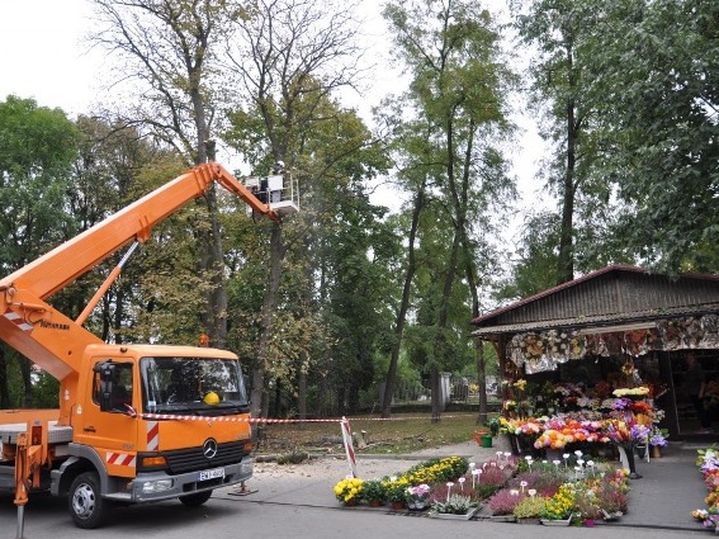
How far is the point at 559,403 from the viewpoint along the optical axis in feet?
50.0

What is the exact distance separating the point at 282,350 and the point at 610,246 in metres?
10.6

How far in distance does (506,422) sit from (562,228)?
12.8 m

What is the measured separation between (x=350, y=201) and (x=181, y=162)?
11.0 meters

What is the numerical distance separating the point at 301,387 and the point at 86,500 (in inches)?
818

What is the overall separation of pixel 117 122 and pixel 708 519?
18.8m

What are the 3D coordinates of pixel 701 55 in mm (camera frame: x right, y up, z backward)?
(6765, 4238, -11297)

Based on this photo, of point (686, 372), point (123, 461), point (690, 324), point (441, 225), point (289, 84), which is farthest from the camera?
point (441, 225)

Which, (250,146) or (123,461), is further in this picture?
(250,146)

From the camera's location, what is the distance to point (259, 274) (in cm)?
2464

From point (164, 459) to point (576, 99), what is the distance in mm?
18496

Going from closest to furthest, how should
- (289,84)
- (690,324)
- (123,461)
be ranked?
(123,461) → (690,324) → (289,84)

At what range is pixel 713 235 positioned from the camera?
10.7 m

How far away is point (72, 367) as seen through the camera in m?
9.32

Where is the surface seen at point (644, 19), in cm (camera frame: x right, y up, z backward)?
(603, 528, -1205)

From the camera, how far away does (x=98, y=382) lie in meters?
8.94

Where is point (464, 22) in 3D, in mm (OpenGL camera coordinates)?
(4702, 11062, -25306)

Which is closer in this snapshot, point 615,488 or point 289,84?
point 615,488

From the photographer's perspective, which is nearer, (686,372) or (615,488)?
(615,488)

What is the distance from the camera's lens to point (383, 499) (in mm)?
9622

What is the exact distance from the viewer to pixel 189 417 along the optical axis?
868 centimetres

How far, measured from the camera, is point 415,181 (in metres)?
28.0

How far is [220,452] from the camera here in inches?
360
